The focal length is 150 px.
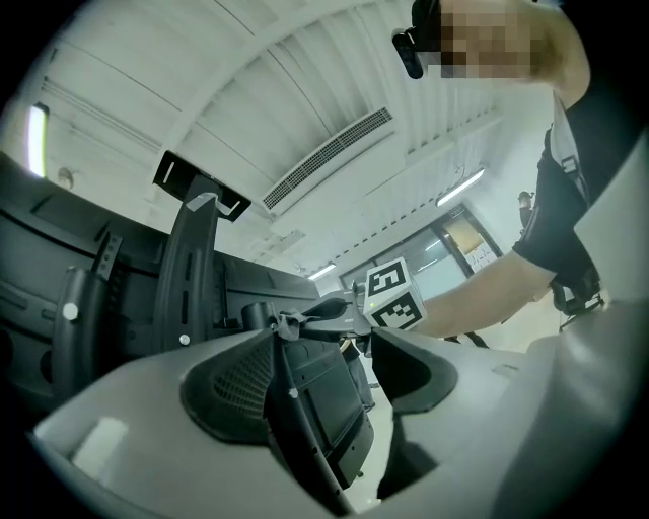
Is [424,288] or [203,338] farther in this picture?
[424,288]

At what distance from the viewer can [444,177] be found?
2.322 m

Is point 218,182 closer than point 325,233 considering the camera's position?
Yes

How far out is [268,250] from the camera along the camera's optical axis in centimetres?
251.2

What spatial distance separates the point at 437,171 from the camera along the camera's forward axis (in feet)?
6.961

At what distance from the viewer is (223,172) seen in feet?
3.903

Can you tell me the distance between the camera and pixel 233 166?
1184 mm

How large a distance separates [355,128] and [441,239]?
3237 millimetres

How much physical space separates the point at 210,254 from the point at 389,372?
0.281 metres

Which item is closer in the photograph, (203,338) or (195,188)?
(203,338)

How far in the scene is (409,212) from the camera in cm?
302.4

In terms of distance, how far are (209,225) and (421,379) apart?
0.337m

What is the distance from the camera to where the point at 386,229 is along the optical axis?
10.716 ft

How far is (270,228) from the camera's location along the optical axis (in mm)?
1627

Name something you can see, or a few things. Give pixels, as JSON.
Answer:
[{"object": "stand", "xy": [314, 400]}]

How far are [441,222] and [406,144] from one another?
7.894ft

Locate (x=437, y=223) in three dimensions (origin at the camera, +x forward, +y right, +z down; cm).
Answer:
(312.7, 270.4, -76.5)

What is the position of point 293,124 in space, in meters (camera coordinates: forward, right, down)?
(1.064, -0.257, -1.126)
